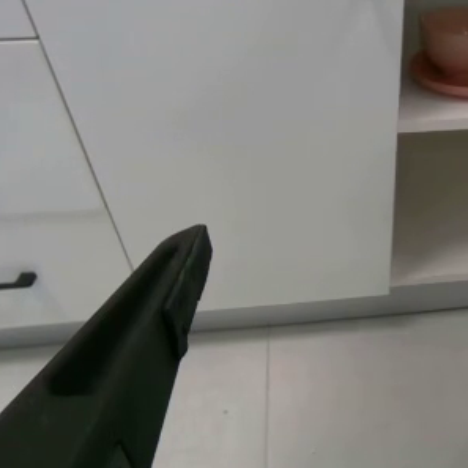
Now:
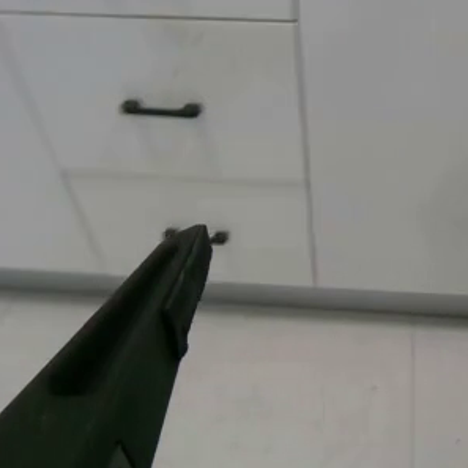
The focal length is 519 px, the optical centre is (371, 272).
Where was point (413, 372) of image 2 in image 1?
[266, 392]
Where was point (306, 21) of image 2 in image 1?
[47, 35]
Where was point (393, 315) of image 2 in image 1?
[244, 334]
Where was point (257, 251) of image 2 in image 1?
[72, 289]
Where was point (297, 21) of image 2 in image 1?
[38, 37]
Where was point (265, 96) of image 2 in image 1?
[27, 123]
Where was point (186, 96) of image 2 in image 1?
out of view
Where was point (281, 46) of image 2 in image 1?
[27, 66]
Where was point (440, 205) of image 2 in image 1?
[255, 218]
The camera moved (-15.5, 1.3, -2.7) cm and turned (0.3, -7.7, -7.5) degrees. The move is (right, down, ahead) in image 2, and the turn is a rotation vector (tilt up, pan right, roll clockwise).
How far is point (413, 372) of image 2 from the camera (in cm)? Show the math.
In image 1: (266, 392)
Lens distortion: small
Without the rotation = (266, 392) rotated by (-0.3, 7.7, 7.5) degrees = (322, 383)
Disparity in x = 322 − 413 = -91 px
Pixels from centre = 322 − 371 = -49 px
Depth = (focal length × move right − pixels from centre × move ahead) ÷ disparity = (519 × (-15.5) − (-49) × (-2.7)) ÷ (-91) = (-8044.5 − 132.3) ÷ (-91) = -8176.8 ÷ (-91) = 89.9 cm
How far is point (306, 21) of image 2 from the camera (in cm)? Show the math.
In image 1: (47, 35)
Lens distortion: small
Without the rotation = (47, 35) rotated by (-0.3, 7.7, 7.5) degrees = (168, 21)
Disparity in x = 168 − 306 = -138 px
Pixels from centre = 168 − 371 = -203 px
Depth = (focal length × move right − pixels from centre × move ahead) ÷ disparity = (519 × (-15.5) − (-203) × (-2.7)) ÷ (-138) = (-8044.5 − 548.1) ÷ (-138) = -8592.6 ÷ (-138) = 62.3 cm
